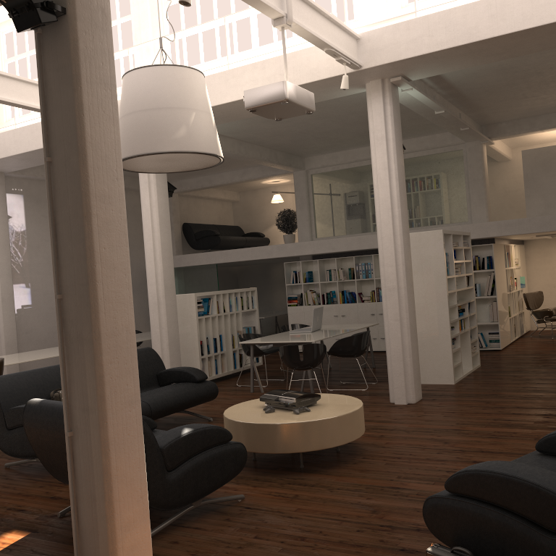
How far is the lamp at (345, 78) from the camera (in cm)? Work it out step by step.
Edges: (346, 65), (341, 89)
True span ≈ 34.4 cm
Span in the image = √((346 - 341)² + (89 - 65)²) = 25 px
Focal length ≈ 640 px
Depth = focal length · true span / span in the image = 640 · 34.4 / 25 = 880.6 cm
